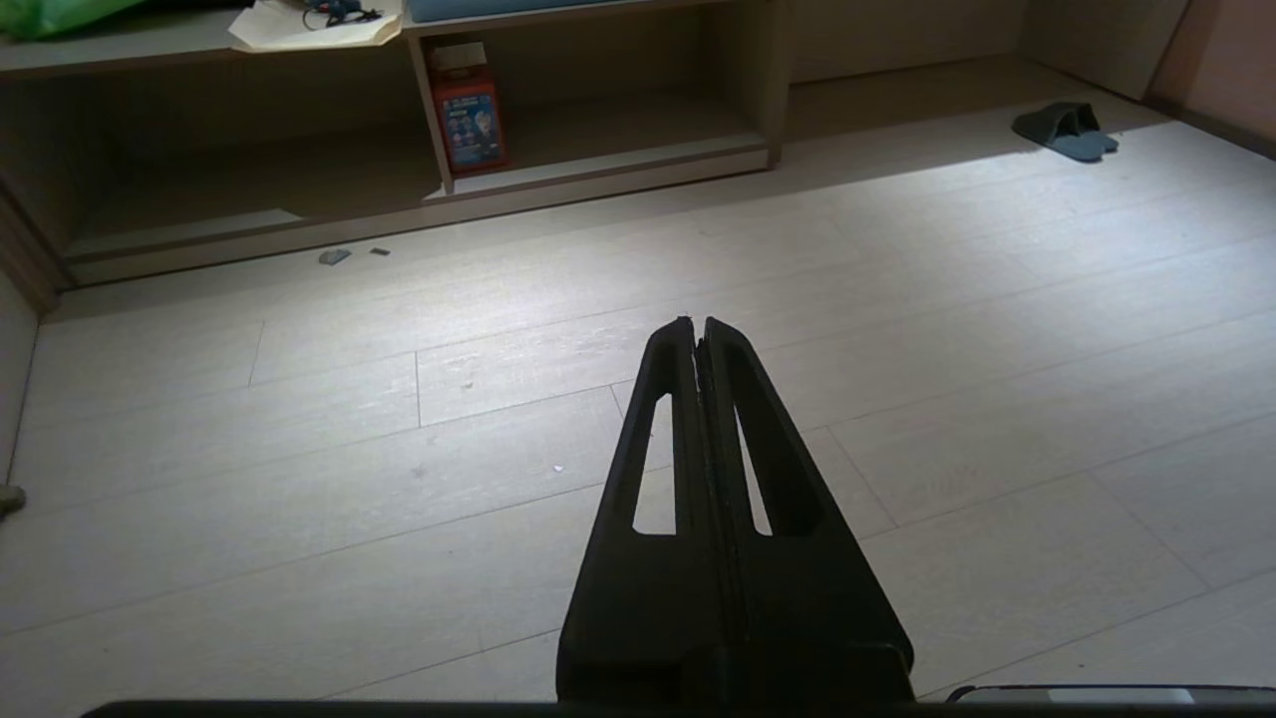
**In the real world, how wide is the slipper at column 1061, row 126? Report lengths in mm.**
221 mm.

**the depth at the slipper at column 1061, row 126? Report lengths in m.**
1.715 m.

